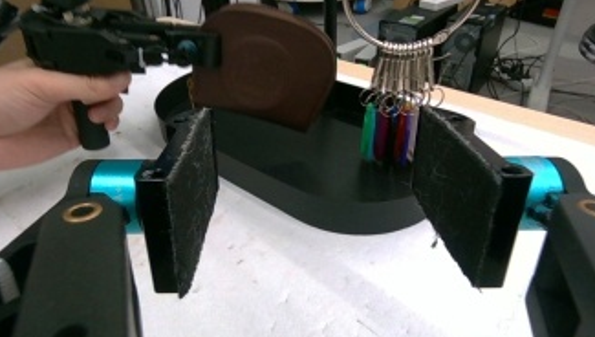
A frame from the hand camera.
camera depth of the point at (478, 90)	180.2 cm
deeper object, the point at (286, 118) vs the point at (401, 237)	The point at (286, 118)
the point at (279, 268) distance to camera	25.7 cm
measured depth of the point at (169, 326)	22.6 cm
